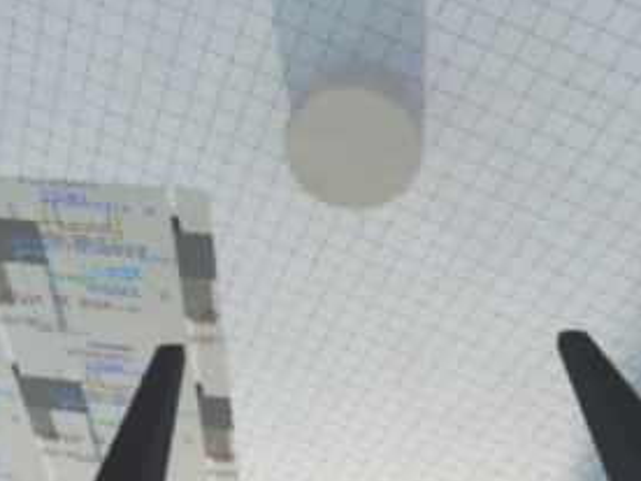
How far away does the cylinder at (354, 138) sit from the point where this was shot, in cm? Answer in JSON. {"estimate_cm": 22.1}
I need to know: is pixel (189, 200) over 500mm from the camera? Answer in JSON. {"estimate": false}
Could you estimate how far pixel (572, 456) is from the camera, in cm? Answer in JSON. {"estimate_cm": 32.6}
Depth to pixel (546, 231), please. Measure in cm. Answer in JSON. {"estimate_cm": 25.7}
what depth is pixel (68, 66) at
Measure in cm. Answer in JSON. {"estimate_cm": 24.4}
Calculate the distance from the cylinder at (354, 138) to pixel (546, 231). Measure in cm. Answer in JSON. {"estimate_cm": 8.9}
